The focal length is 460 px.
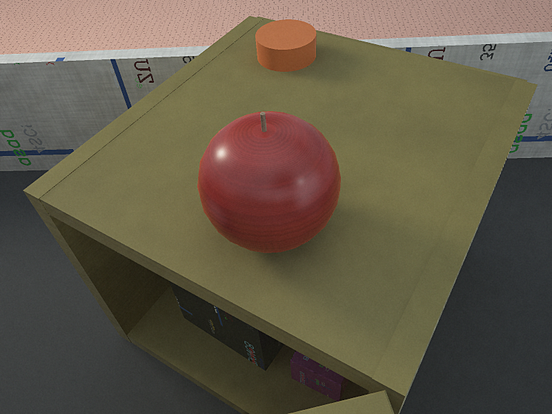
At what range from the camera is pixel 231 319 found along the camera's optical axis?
0.377m

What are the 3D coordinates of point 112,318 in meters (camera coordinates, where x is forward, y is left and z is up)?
(0.428, 0.151, -0.103)

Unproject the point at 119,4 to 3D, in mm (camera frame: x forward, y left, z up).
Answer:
(2385, 807, 1041)

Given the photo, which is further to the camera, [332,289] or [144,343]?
[144,343]

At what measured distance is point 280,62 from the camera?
1.254ft

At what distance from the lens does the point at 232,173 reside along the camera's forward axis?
218mm

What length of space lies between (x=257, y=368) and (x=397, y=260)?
0.710 ft

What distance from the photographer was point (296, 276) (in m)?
0.252

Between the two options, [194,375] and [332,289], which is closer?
[332,289]

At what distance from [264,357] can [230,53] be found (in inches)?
10.53

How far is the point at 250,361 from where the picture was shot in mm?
422

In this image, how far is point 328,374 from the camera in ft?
1.222

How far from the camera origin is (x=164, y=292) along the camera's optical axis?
47.7cm

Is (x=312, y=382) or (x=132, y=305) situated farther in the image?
(x=132, y=305)

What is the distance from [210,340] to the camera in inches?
17.28

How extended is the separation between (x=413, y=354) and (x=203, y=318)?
242mm

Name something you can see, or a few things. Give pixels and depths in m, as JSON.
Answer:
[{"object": "cylinder", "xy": [286, 45], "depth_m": 0.378}]

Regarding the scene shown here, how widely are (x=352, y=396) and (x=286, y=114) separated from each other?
268 millimetres
